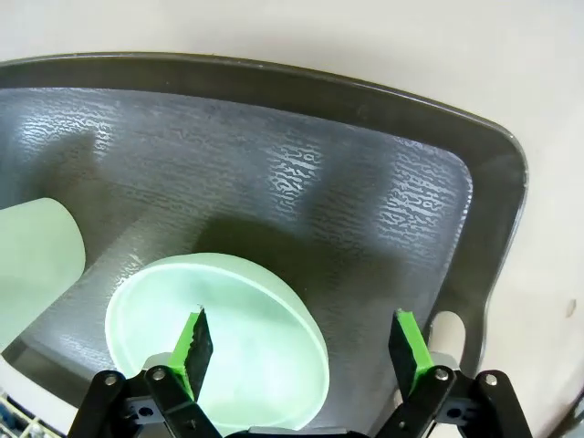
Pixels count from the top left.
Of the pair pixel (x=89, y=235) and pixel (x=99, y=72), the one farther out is pixel (x=89, y=235).
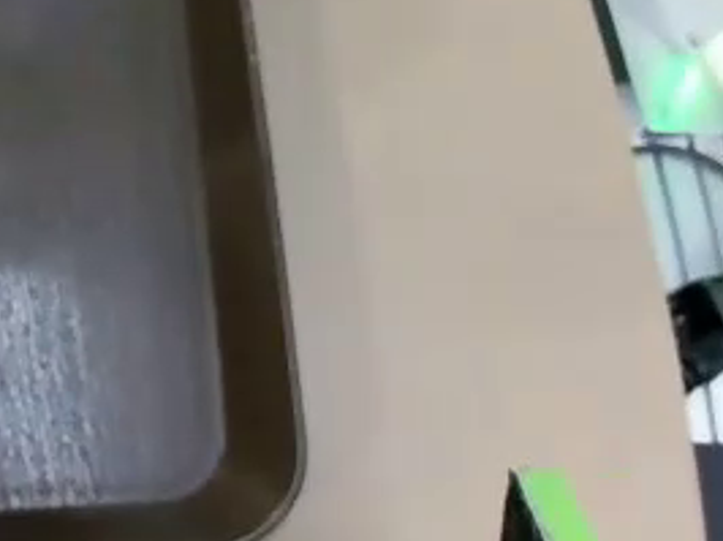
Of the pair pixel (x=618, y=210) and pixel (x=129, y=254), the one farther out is pixel (x=618, y=210).
